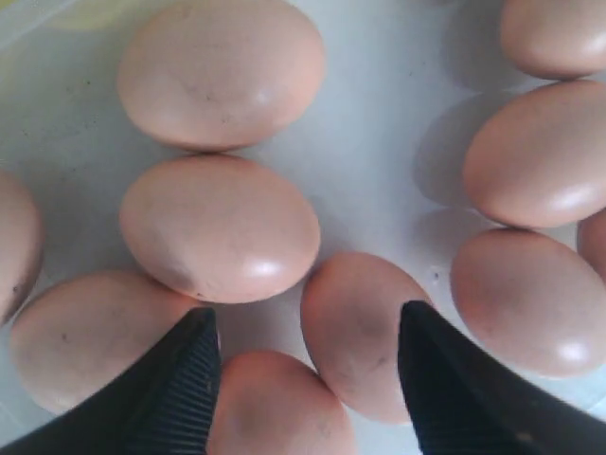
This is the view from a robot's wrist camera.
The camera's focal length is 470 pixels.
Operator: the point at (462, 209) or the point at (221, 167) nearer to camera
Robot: point at (221, 167)
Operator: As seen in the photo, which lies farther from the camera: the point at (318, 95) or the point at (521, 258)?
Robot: point at (318, 95)
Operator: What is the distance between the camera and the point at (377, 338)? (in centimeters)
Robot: 13.3
